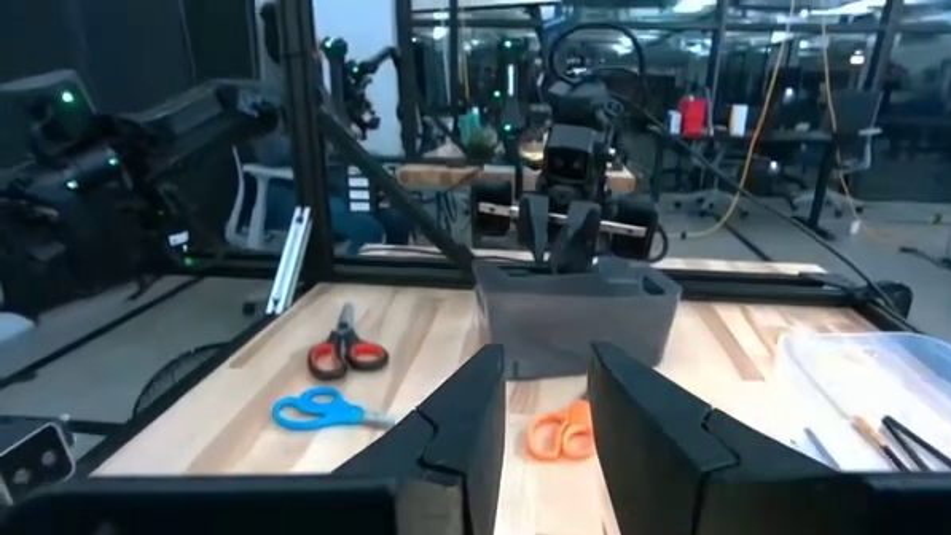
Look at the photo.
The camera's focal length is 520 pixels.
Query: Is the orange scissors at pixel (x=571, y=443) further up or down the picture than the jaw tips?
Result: Down.
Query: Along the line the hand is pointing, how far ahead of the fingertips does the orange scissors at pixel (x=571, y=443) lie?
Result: Around 25.6 cm.
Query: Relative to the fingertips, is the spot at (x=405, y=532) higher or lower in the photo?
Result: Lower.
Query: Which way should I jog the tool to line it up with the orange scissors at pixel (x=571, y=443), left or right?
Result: Right.
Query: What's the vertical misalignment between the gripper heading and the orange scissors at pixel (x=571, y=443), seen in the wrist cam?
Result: 21.1 cm down.
